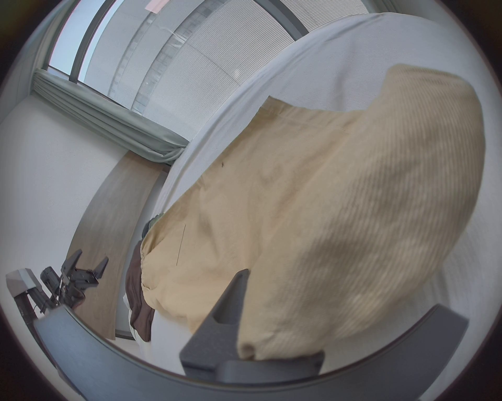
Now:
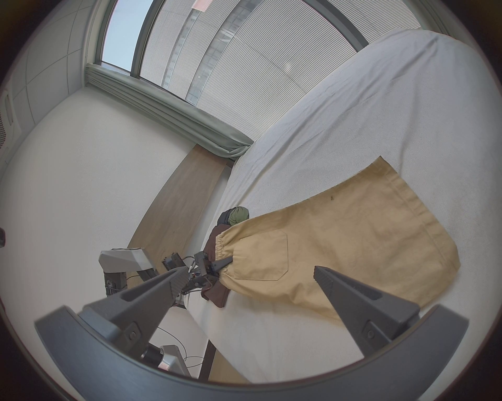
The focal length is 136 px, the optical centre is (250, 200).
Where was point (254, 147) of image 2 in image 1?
[188, 147]
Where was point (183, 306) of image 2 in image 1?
[132, 338]
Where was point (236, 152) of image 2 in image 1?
[171, 155]
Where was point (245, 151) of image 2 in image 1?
[180, 153]
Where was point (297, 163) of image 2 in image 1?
[213, 147]
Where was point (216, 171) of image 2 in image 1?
[150, 179]
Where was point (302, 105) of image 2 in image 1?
[234, 95]
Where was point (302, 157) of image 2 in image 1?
[218, 139]
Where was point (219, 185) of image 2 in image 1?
[155, 194]
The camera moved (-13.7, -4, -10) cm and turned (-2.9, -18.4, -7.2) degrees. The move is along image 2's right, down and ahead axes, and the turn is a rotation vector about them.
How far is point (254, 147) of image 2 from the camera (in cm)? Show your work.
In image 1: (188, 147)
Lens distortion: too large to triangulate
Depth ≈ 115.5 cm
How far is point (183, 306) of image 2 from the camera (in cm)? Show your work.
In image 1: (132, 338)
Lens distortion: too large to triangulate
Depth ≈ 70.3 cm
